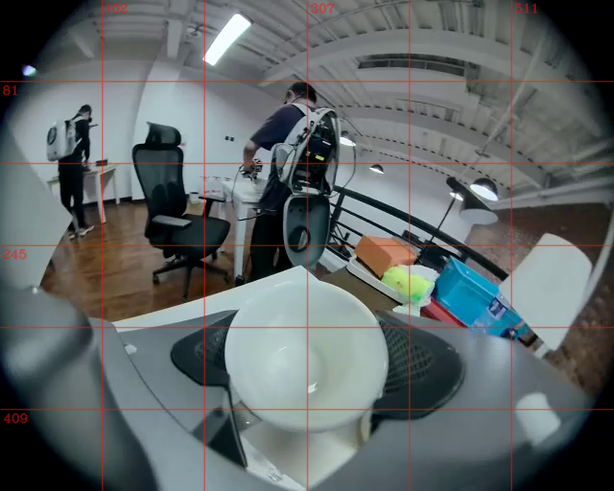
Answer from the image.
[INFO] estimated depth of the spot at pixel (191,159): 220.1 centimeters.
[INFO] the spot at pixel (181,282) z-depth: 96.1 centimeters.
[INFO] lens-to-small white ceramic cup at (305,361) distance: 8.1 centimeters.
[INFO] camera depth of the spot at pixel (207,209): 110.2 centimeters.
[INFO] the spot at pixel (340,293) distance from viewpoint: 8.5 centimeters.
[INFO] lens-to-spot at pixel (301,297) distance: 8.7 centimeters.
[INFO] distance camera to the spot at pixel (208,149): 233.6 centimeters.
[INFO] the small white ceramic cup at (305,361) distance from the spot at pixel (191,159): 363.1 centimeters.
